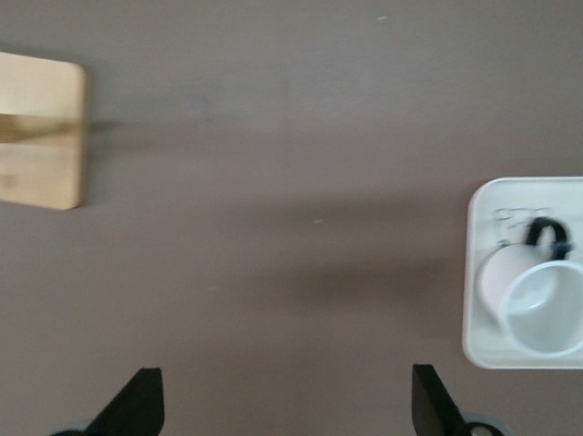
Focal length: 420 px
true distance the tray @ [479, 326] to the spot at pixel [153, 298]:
15 inches
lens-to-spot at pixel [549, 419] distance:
19 inches
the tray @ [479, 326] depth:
18 inches
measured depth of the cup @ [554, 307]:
18 inches
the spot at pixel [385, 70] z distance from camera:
17 inches
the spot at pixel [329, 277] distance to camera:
19 inches
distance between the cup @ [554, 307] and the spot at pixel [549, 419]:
6 inches
